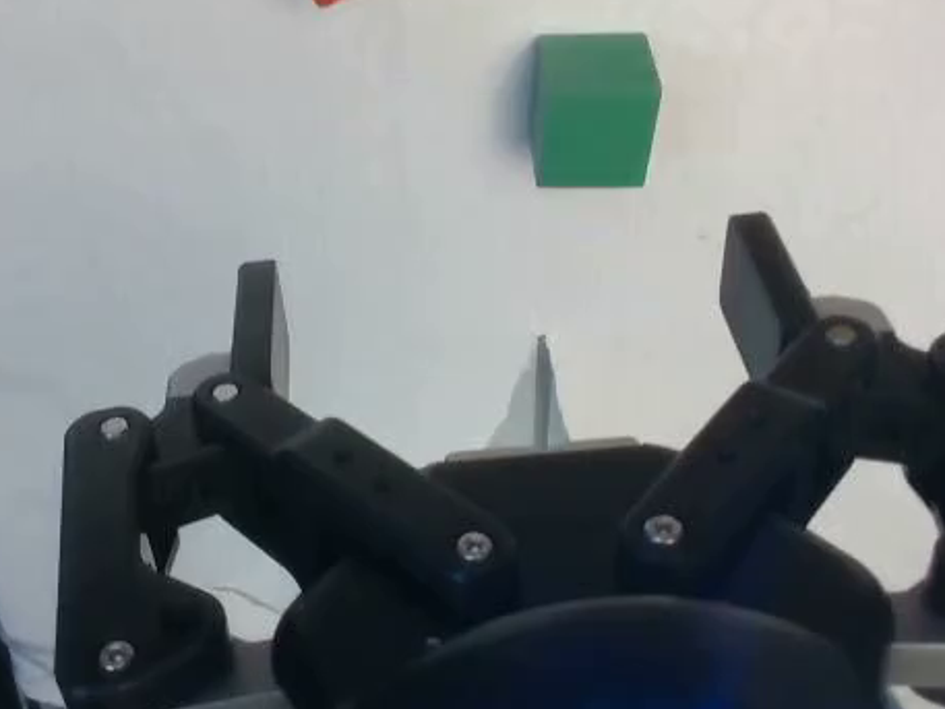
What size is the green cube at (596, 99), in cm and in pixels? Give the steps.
Physical span ≈ 6.7 cm
Opposite edges: (596, 36), (596, 187)
Apparent span = 187 - 36 = 151 px
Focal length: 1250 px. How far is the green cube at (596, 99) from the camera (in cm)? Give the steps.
Distance = focal length * physical span / apparent span = 1250 * 6.7 / 151 = 55.5 cm
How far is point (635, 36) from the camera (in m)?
0.567
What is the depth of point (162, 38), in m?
0.576
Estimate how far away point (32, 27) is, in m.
0.574
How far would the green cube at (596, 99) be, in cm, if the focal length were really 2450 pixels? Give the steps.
Distance = focal length * physical span / apparent span = 2450 * 6.7 / 151 = 108.7 cm
